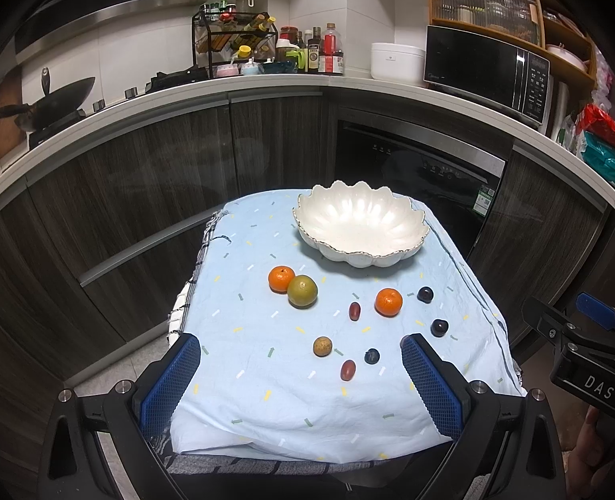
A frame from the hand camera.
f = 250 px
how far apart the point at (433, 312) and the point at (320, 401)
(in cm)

Estimated: 24.3 cm.

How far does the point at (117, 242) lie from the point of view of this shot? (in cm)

Somewhere near 53.0 cm.

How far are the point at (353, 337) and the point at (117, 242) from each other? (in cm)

Looks like 64.2 cm.

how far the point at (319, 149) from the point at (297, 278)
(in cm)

My estimate is 67.6 cm.

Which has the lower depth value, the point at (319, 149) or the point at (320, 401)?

That would be the point at (320, 401).

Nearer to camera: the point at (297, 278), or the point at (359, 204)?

Should be the point at (297, 278).

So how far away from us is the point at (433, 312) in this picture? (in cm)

I'd say 37.3 cm.

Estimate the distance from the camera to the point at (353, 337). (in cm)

The camera is 34.2 cm from the point at (353, 337).

